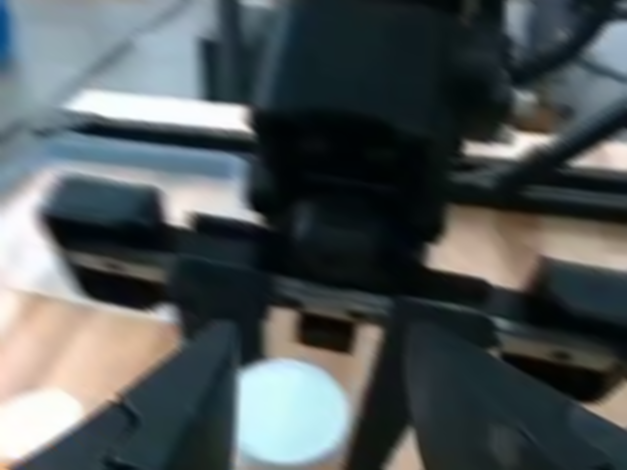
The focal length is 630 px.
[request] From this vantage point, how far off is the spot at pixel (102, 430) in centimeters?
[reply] Around 7 centimeters.
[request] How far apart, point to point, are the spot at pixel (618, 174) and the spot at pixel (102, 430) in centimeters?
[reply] Around 70 centimeters.
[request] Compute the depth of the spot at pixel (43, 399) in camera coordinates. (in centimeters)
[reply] Around 34 centimeters.
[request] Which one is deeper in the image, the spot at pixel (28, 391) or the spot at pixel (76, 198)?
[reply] The spot at pixel (28, 391).
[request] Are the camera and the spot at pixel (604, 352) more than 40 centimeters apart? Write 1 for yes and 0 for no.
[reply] 0
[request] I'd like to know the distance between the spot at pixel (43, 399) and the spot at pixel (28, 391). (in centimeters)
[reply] Around 10 centimeters.
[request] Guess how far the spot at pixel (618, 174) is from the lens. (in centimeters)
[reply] Around 67 centimeters.
